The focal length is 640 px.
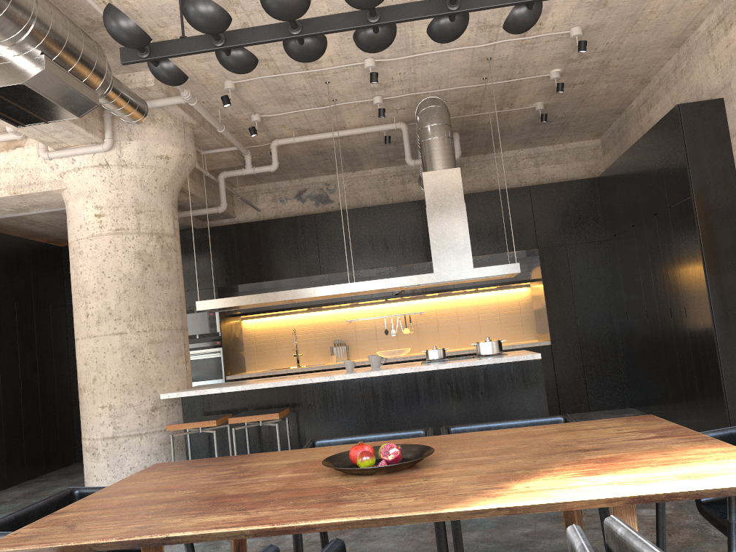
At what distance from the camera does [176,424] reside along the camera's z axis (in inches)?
221

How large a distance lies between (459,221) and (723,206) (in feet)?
7.55

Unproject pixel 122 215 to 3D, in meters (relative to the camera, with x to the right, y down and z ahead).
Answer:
(-2.35, -0.58, 6.19)

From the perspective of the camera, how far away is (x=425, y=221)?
867cm

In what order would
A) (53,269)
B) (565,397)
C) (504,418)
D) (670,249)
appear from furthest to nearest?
(53,269), (565,397), (670,249), (504,418)

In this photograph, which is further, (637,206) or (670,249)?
(637,206)

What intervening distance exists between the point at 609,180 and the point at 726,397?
334cm

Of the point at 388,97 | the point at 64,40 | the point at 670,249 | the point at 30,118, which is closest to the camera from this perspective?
the point at 64,40

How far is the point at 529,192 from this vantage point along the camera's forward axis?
28.1 ft

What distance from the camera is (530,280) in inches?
357

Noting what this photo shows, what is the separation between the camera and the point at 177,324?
6.41 meters

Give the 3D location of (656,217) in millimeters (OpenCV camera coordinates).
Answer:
(2949, -595, 6596)

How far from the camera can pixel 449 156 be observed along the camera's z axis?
6.29 meters

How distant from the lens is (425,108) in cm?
639

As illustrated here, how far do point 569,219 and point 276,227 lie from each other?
12.9ft

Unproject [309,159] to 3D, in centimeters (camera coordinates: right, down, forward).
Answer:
(-81, -162, 896)

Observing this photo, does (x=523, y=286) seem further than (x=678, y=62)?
Yes

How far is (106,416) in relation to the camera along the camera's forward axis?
5.99 metres

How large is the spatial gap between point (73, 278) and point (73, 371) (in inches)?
126

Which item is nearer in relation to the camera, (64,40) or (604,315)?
(64,40)

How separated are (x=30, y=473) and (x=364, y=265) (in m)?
4.87

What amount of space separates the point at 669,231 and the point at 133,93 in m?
5.09

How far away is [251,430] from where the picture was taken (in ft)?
20.4
